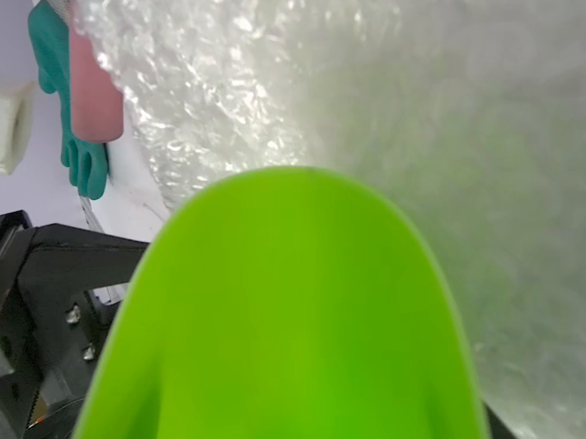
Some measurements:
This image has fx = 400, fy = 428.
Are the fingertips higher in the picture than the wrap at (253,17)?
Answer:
no
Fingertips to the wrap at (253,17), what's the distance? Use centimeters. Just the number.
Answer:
9.0
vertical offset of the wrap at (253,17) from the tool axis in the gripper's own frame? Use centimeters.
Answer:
up 7.7
